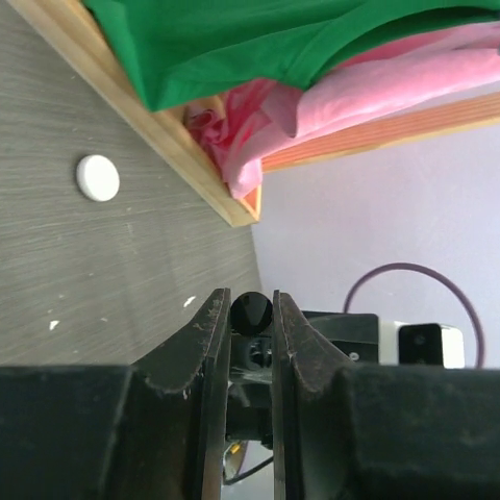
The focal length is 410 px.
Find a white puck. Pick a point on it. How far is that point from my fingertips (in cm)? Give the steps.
Where the fingertips would meet: pixel (247, 298), depth ≈ 14.9 cm
White puck: pixel (97, 172), depth ≈ 42.4 cm
Forward = object depth - fingertip depth = 42.4 - 14.9 = 27.5 cm
Right of the fingertips ≈ -16.0 cm
Down from the fingertips ≈ -10.0 cm
Straight-line distance = sqrt(forward^2 + right^2 + down^2) = sqrt(27.5^2 + (-16.0)^2 + (-10.0)^2) = 33.4 cm
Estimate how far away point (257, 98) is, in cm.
52.9
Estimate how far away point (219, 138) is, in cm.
63.0
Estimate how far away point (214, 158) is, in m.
0.621
